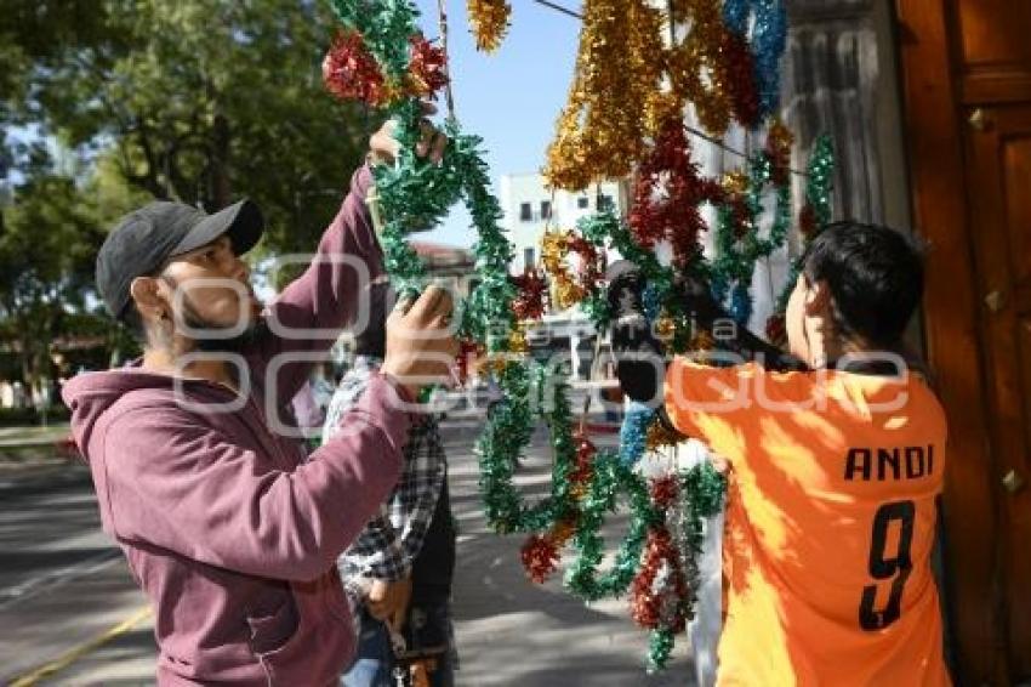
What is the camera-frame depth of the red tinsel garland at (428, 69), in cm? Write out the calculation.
Edge pixels: (420, 32), (429, 97)
Real size parallel to the image plane ≈ 12.0 cm
Size in the image = √((429 - 420)² + (97 - 32)²) = 66 px
Focal length ≈ 1110 px
Depth = focal length × real size / size in the image = 1110 × 12.0 / 66 = 201.8 cm
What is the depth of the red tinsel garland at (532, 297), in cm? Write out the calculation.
Edge pixels: (530, 269), (530, 319)
Real size parallel to the image plane ≈ 10.4 cm
Size in the image = 319 - 269 = 50 px
Depth = focal length × real size / size in the image = 1110 × 10.4 / 50 = 230.9 cm
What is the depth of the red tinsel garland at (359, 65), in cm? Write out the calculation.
Edge pixels: (354, 32), (355, 100)
Real size parallel to the image plane ≈ 12.6 cm
Size in the image = √((355 - 354)² + (100 - 32)²) = 68 px
Depth = focal length × real size / size in the image = 1110 × 12.6 / 68 = 205.7 cm
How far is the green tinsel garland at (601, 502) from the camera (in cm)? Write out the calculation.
Edge pixels: (627, 466), (586, 600)
Real size parallel to the image plane ≈ 31.5 cm
Size in the image = √((627 - 586)² + (600 - 466)²) = 140 px
Depth = focal length × real size / size in the image = 1110 × 31.5 / 140 = 249.8 cm
